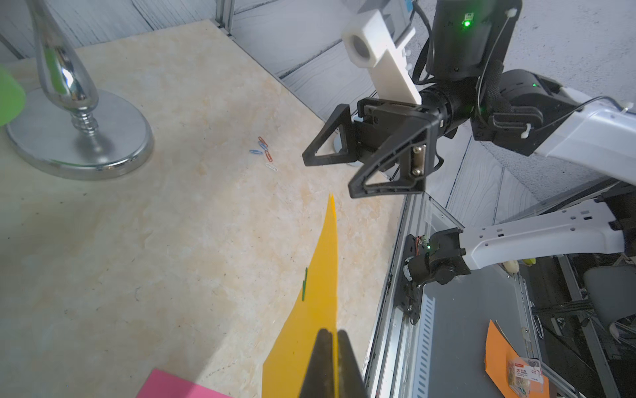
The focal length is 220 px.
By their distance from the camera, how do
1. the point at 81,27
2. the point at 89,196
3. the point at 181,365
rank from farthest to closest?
the point at 81,27 → the point at 89,196 → the point at 181,365

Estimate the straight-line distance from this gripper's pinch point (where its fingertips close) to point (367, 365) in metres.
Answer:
0.383

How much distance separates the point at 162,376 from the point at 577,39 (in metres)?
0.850

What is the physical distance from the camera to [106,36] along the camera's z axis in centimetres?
41.8

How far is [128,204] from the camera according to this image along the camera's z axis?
1.047ft

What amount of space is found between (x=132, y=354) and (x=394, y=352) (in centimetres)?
41.3

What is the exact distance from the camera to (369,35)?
16.9 centimetres

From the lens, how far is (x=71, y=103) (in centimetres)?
26.8

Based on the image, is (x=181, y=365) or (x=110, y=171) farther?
(x=110, y=171)

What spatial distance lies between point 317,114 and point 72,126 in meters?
0.503

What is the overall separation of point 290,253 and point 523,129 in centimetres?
36.0

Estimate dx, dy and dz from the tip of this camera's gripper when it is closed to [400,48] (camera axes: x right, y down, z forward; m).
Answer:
(0.062, -0.176, 0.088)

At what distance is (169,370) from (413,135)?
36.2 centimetres

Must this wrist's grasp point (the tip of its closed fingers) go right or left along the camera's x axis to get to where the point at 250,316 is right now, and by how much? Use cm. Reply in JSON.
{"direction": "left", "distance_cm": 11.3}

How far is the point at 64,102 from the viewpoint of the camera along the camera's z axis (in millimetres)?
264

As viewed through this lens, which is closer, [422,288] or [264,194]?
[264,194]

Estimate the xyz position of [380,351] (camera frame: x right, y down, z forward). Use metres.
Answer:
(0.103, 0.248, 0.420)

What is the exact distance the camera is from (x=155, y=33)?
18.79 inches

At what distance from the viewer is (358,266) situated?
48.2 centimetres

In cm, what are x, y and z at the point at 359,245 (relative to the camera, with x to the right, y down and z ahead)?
(7.7, 7.4, 50.8)

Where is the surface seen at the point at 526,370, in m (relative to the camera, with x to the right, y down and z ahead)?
(0.494, 0.367, 0.544)

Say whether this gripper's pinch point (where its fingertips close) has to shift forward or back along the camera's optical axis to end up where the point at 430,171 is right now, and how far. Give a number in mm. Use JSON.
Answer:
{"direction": "forward", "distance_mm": 114}

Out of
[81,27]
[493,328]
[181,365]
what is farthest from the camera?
[493,328]

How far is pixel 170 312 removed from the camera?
0.952ft

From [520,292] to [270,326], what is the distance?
0.924 meters

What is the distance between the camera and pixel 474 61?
0.711 feet
